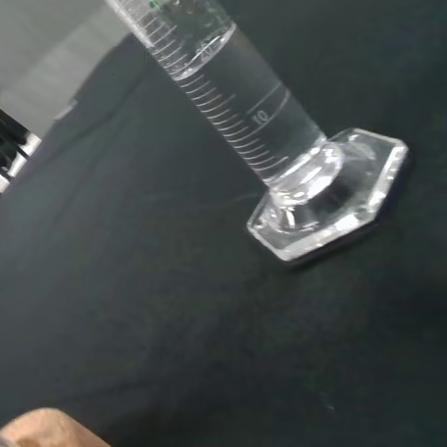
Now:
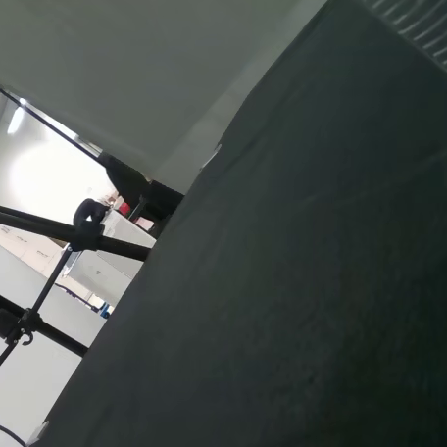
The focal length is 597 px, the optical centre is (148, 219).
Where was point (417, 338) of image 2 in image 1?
[213, 329]
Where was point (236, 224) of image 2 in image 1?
[91, 199]
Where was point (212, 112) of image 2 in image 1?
[65, 49]
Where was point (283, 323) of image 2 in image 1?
[128, 300]
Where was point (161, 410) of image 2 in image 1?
[20, 353]
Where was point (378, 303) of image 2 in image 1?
[194, 299]
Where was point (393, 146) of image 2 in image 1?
[220, 176]
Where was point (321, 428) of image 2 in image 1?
[148, 380]
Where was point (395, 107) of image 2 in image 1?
[226, 140]
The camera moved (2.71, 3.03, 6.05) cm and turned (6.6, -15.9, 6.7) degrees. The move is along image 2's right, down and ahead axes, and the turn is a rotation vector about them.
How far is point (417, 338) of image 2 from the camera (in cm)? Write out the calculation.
In image 1: (213, 329)
Lens distortion: small
Corrected for the turn = (213, 329) rotated by (-6.6, 15.9, -6.7) degrees = (414, 394)
Disparity in y = 394 - 338 = 56 px
Pixels from centre = 394 - 219 = 175 px
Depth = (focal length * move down - pixels from centre * move ahead) / disparity = (597 * 3.03 - 175 * 6.05) / 56 = (1808.91 - 1058.75) / 56 = 750.16 / 56 = 13.4 cm
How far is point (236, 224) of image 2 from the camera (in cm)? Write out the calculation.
In image 1: (91, 199)
Lens distortion: small
Corrected for the turn = (91, 199) rotated by (-6.6, 15.9, -6.7) degrees = (260, 265)
Disparity in y = 265 - 224 = 41 px
Pixels from centre = 265 - 219 = 46 px
Depth = (focal length * move down - pixels from centre * move ahead) / disparity = (597 * 3.03 - 46 * 6.05) / 41 = (1808.91 - 278.3) / 41 = 1530.61 / 41 = 37.3 cm
